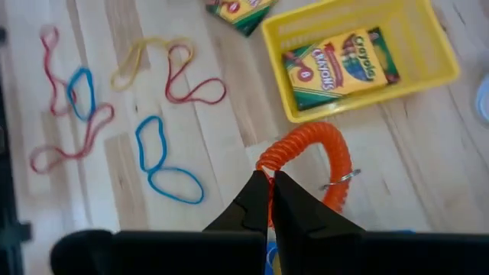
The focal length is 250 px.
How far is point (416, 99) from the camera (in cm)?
26.9
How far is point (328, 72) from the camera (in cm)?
27.6
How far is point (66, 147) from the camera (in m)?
0.33
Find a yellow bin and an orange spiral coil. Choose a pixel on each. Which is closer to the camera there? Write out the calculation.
Yellow bin: pixel (425, 60), depth ≈ 23.8 cm
Orange spiral coil: pixel (311, 133), depth ≈ 11.5 cm
Depths: 11.5 < 23.8
Answer: orange spiral coil
